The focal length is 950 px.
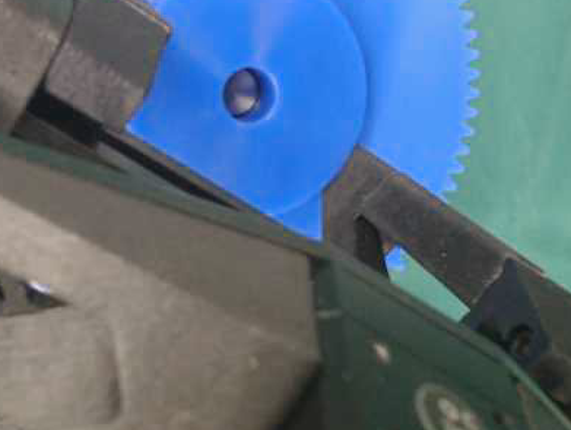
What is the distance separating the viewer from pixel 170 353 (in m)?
0.09

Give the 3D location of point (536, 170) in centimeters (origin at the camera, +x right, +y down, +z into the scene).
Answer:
(7.5, -1.3, 28.7)

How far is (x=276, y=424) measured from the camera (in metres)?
0.09

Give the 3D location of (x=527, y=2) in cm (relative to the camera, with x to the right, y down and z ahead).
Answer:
(7.1, -6.3, 28.0)

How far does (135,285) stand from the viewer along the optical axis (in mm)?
87

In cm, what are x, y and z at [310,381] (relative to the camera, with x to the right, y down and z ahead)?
(0.2, 1.5, 8.7)

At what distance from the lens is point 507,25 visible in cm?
28.0

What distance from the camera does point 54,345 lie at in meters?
0.09

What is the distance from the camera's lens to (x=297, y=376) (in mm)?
87

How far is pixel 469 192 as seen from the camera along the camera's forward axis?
285 millimetres

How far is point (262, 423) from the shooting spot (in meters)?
0.09

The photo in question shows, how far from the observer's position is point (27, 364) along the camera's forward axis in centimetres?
9.2
